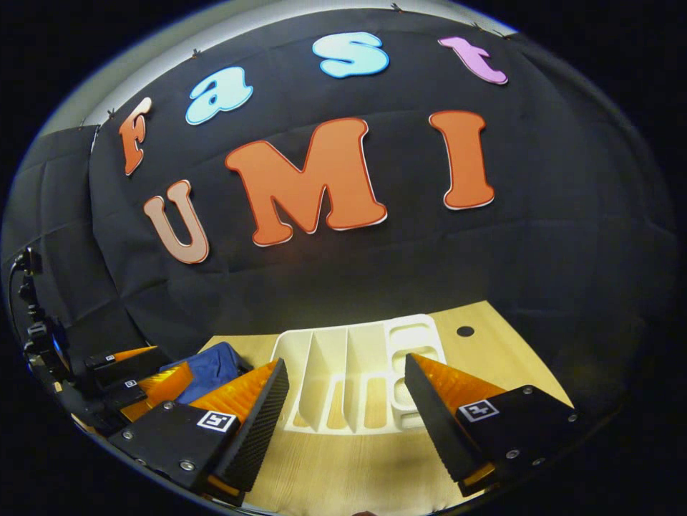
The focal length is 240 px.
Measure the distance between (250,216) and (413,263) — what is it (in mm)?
451

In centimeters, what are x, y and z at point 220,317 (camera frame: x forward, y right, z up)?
(70.4, -43.0, -23.4)

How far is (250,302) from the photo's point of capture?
670 millimetres

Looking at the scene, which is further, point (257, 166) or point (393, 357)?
point (257, 166)

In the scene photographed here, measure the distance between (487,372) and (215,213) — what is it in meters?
0.835

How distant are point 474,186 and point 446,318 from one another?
17.46 inches

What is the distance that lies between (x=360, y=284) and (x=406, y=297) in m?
0.148

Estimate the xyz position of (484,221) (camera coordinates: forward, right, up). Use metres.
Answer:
(0.541, 0.386, 0.114)

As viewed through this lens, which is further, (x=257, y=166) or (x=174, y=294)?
(x=174, y=294)

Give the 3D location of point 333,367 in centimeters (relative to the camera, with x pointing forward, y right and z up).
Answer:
(49.2, -2.2, -29.4)

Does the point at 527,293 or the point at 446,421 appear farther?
the point at 527,293

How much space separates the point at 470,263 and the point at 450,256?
0.075 m

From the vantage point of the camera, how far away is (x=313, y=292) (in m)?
0.643

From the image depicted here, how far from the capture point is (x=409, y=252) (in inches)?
23.09

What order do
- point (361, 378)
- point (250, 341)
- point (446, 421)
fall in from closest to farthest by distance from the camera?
point (446, 421) < point (361, 378) < point (250, 341)

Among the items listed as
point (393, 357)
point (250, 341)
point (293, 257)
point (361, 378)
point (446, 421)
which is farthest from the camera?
point (250, 341)

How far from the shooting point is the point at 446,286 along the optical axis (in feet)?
2.070

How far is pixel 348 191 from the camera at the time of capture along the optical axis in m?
0.519

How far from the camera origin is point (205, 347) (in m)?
0.746

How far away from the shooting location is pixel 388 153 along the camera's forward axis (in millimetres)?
480

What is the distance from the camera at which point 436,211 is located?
537 mm

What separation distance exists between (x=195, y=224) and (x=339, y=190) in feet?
1.401

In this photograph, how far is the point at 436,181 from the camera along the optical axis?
19.88 inches
